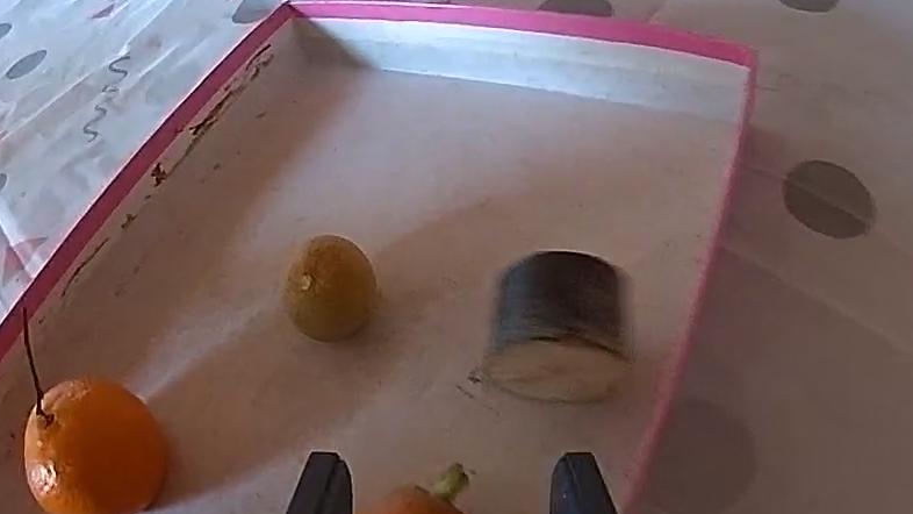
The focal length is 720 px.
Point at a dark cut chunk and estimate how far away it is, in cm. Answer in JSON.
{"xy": [559, 330], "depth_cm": 15.6}
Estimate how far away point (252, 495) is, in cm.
17.5
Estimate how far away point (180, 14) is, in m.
0.358
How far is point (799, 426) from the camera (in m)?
0.159
